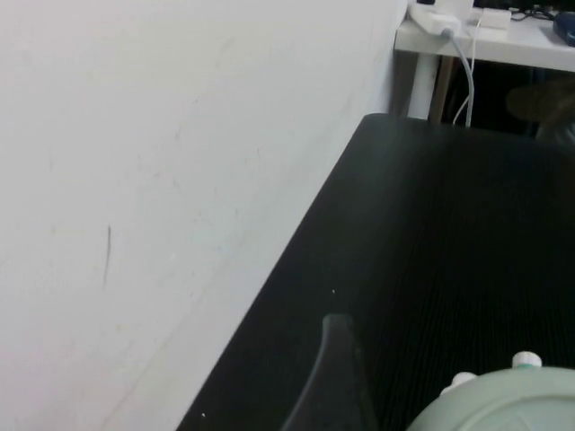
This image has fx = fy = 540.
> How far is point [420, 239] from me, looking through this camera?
Relative to the camera, point [420, 239] sits at a depth of 0.532 m.
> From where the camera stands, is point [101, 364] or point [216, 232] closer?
Of the two, point [101, 364] and point [216, 232], the one nearest the camera is point [101, 364].
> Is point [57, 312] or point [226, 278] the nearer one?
When point [57, 312] and point [226, 278] are compared by distance to the camera, the closer is point [57, 312].
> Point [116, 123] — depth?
Judging by eye, point [116, 123] is 0.218 m from the camera.
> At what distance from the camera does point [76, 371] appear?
From where the picture was taken, point [76, 371] is about 0.230 m away.
